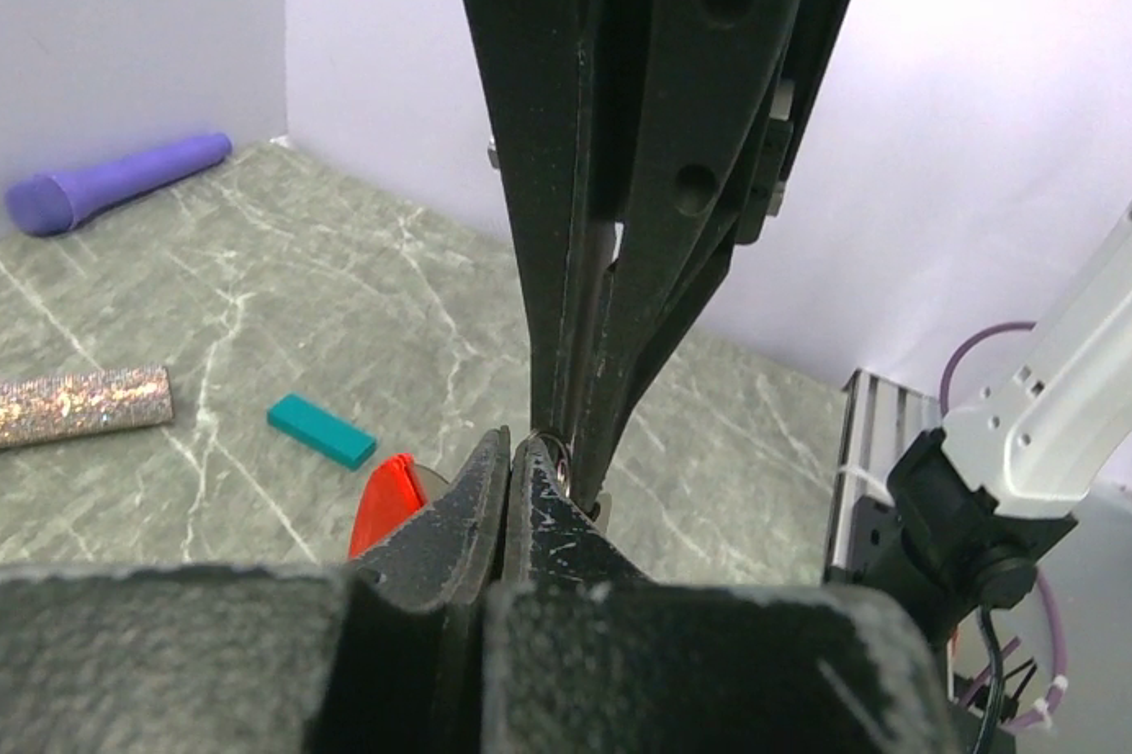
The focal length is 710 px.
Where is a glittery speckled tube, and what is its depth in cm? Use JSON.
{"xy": [10, 414], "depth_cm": 41.9}
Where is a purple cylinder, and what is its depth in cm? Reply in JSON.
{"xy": [116, 179], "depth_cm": 64.0}
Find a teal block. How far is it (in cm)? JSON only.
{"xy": [321, 430], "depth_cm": 49.0}
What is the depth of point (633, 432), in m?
0.576
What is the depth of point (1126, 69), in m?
0.512
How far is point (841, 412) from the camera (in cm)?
66.2
